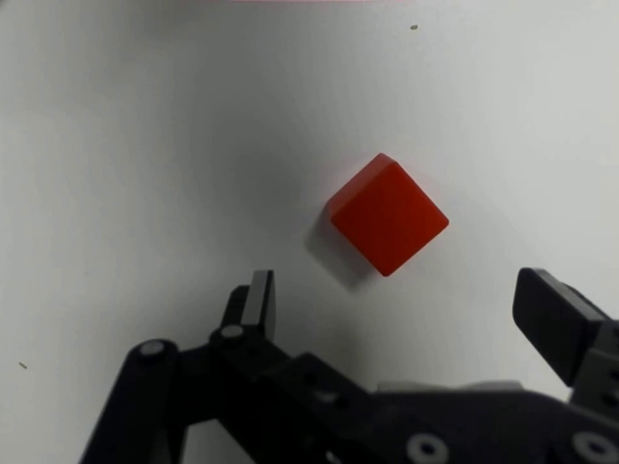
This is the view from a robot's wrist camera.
whether the surface at [64, 410] is farther from the viewer than the surface at [82, 55]
yep

The block at [390, 219] — depth? Report lengths in m. Just the number.
0.25

The block at [390, 219] and the surface at [389, 131]: distance? Report lengths in m. Just the number.
0.07

Please verify whether the lens is less than 0.38 m from the surface at [251, 136].
yep

The surface at [389, 131] is less than 0.2 m from camera, true?
nope

